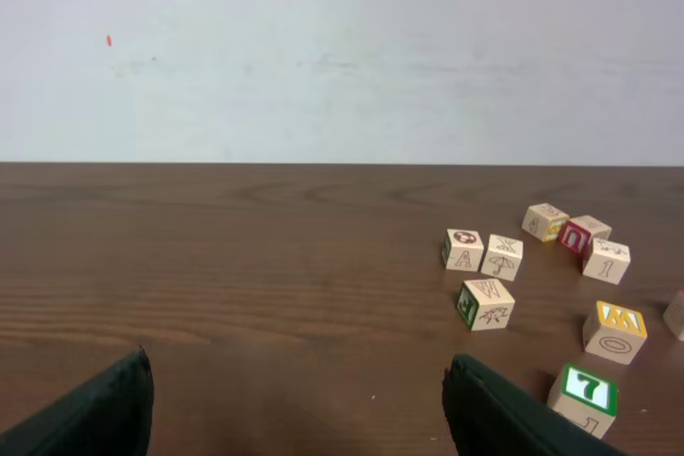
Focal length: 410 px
Along the direction of approach, how far does the pale yellow block located at <616, 335> lie ahead of the tips (centimetres)?
Approx. 16.6 centimeters.

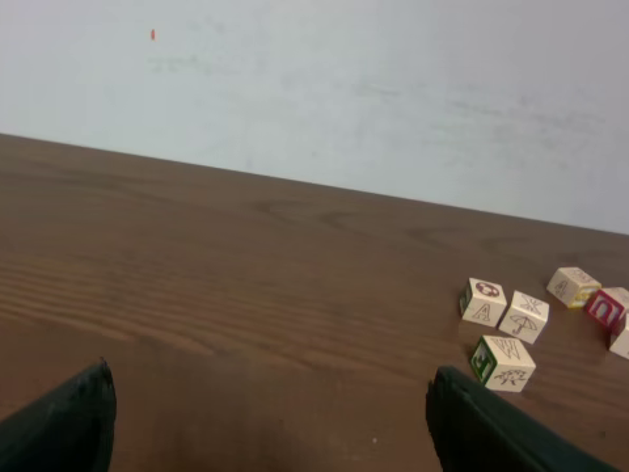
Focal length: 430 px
Along the direction of approach, how far does the pale block located at <527, 314> lie ahead of the tips (centimetres)?
Approx. 23.0 centimeters.

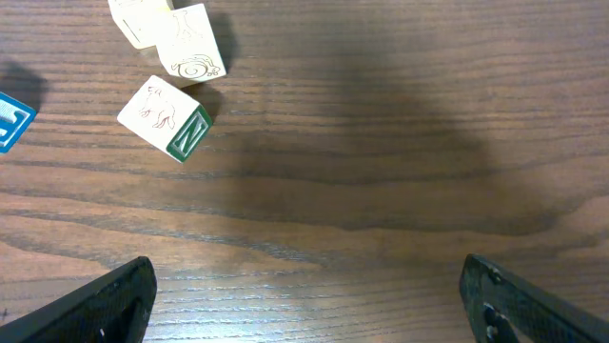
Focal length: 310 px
Along the direction of approach, how far does the pale block located at <166, 117> lie ahead of the tips (centimetres)?
Approx. 7.8 centimeters.

